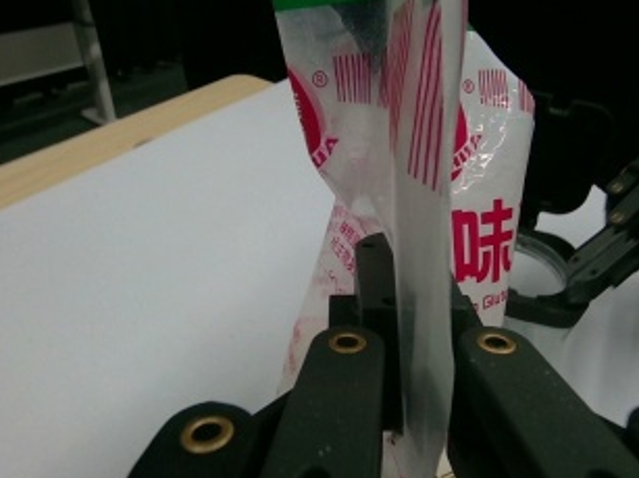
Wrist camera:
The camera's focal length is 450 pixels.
<question>For this image, is the camera closer to pixel column 67, row 354 or not, when compared with pixel column 90, row 119?</question>
<answer>Yes</answer>
<question>For this image, is the camera closer to pixel column 252, row 90 or not, when compared with pixel column 458, row 402?</question>
<answer>No</answer>
<question>For this image, is the camera closer to pixel column 130, row 294 or not, when compared with pixel column 26, row 84?</question>
<answer>Yes</answer>
<question>How much distance separates the camera from pixel column 142, row 277, in m?</question>
<answer>Approximately 0.351 m</answer>
